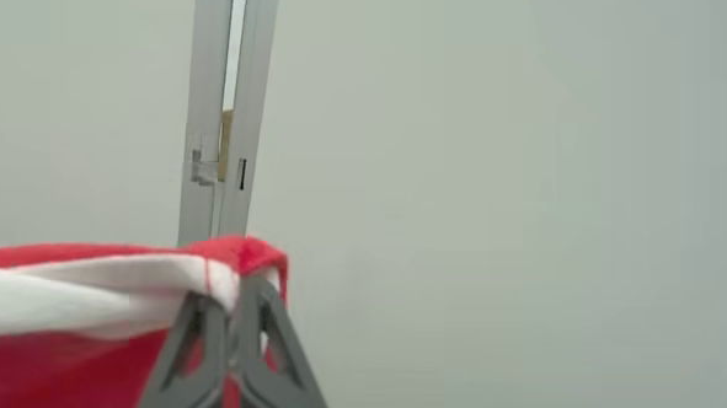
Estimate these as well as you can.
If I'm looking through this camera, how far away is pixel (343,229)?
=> ~26.6 in
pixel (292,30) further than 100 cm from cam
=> No
